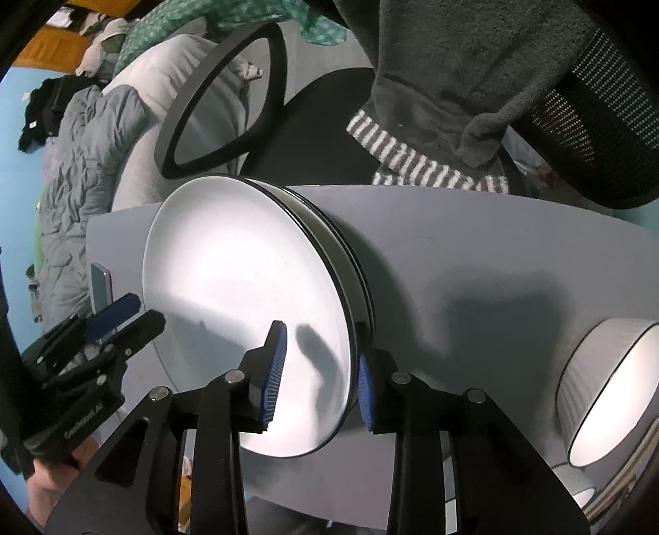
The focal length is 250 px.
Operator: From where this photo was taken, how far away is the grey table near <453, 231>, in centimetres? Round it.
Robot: Somewhere near 13 centimetres.
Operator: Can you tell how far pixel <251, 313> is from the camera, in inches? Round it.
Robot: Estimated at 6 inches.
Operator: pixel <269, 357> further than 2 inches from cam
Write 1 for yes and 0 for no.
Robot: 1
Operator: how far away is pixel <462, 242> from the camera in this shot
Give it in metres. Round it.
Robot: Its depth is about 0.13 metres.
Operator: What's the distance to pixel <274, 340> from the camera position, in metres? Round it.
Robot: The camera is 0.10 metres from pixel <274, 340>.
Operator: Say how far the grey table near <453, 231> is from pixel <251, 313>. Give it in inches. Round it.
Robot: That's roughly 5 inches.
